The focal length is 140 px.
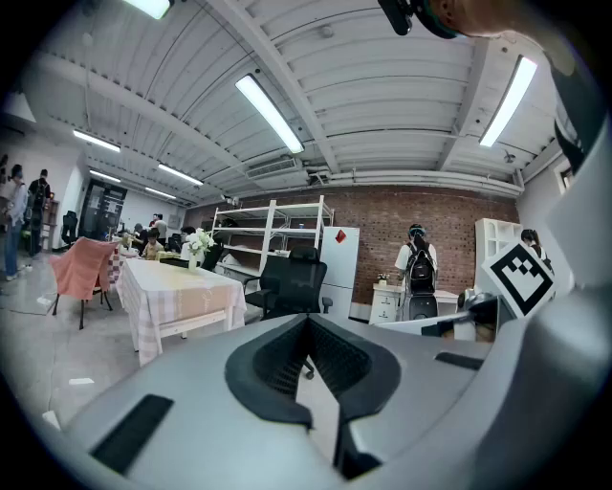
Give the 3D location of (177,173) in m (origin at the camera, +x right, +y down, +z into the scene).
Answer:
(-2.973, -1.654, 2.513)

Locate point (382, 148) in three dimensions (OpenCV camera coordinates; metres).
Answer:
(1.252, -1.557, 1.932)

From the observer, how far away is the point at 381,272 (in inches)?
87.53

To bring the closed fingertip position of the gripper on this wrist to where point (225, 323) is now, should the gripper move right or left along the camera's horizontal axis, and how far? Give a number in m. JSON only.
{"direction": "left", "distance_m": 0.559}

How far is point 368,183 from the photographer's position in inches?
91.98

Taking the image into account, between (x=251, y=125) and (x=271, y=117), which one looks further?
(x=251, y=125)

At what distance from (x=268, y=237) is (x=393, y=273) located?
222.4 centimetres

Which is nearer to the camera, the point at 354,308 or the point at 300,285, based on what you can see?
the point at 300,285

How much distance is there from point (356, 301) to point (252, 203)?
3.387 metres

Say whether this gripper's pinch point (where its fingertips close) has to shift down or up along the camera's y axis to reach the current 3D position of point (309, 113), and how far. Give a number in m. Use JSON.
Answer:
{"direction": "up", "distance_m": 1.659}

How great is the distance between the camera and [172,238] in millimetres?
3494

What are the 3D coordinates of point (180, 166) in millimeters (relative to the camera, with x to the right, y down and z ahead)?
(-3282, -2070, 2817)

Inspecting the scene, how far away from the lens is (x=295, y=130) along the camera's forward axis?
188.6 cm

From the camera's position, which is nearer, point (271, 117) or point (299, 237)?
point (271, 117)

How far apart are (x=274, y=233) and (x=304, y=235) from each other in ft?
1.912

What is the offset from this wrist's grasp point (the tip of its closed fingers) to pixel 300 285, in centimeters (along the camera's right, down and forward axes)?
(-5.2, 38.1, 137.4)

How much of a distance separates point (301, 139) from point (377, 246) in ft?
7.202

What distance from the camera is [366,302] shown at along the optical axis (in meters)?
2.226

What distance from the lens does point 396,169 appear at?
232.5cm

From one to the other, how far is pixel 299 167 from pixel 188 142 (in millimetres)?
2329

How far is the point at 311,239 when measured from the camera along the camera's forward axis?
2.835 metres

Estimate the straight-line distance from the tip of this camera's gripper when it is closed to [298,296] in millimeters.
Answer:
1414

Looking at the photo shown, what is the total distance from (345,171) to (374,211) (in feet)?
3.476

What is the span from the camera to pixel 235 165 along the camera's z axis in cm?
266.7

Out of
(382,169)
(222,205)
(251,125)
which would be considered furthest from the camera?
(222,205)

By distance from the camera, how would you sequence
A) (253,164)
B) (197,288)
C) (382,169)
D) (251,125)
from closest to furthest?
(197,288) → (251,125) → (382,169) → (253,164)

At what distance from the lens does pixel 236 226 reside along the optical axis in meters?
3.575
